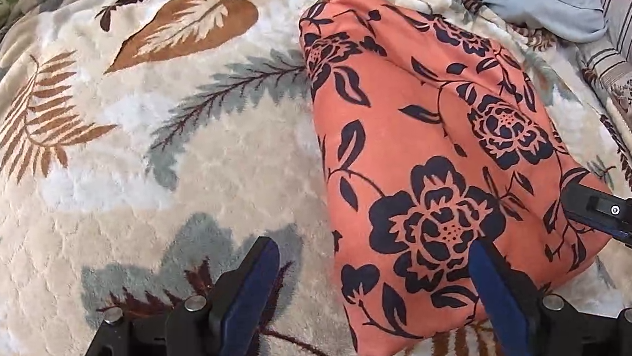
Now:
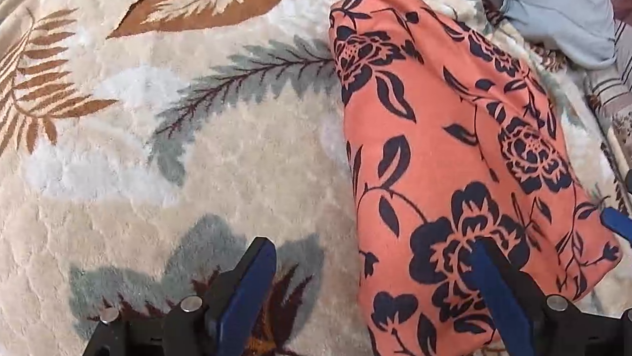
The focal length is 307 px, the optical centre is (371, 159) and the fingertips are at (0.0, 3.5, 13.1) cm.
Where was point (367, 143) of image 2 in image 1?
[329, 132]
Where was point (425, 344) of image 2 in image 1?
[391, 315]
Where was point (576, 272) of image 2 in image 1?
[574, 239]
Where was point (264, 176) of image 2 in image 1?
[246, 175]
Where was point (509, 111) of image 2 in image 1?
[481, 90]
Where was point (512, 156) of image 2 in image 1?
[485, 134]
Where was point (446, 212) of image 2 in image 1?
[405, 186]
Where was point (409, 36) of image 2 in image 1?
[370, 32]
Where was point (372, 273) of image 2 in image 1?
[338, 249]
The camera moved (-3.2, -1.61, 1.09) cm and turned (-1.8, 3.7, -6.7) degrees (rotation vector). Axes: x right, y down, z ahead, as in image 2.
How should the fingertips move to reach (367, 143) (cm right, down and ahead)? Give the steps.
Same point in image 1: (329, 132)
Lens distortion: small
Corrected for the turn = (329, 132) rotated by (1.8, -3.7, 6.7) degrees = (313, 116)
Shift in x = 313 − 367 = -54 px
Pixels from centre = 313 − 371 = -58 px
Depth = (focal length × move right − pixels from centre × move ahead) ÷ shift = (307 × (-3.2) − (-58) × 1.09) ÷ (-54) = (-982.4 − (-63.22)) ÷ (-54) = -919.18 ÷ (-54) = 17.0 cm
Right of the camera = (x − centre x) × depth ÷ focal length = (367 − 371) × 17.0 ÷ 307 = -0.2 cm
Down from the camera = (y − centre y) × depth ÷ focal length = (143 − 159) × 17.0 ÷ 307 = -0.9 cm
From the fingertips = (right, down, depth) − fingertips = (-0.2, -0.9, 17.0) − (0.0, 3.5, 13.1) = (-0.2, -4.4, 3.9) cm
Between the fingers? no
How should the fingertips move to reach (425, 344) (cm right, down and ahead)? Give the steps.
Same point in image 1: (391, 315)
Lens distortion: too large to triangulate
Estimated depth ≈ 12.0 cm
Right of the camera ≈ 2.5 cm
Down from the camera ≈ 8.4 cm
From the fingertips = (right, down, depth) − fingertips = (2.5, 8.4, 12.0) − (0.0, 3.5, 13.1) = (2.5, 4.9, -1.1) cm
Between the fingers? no
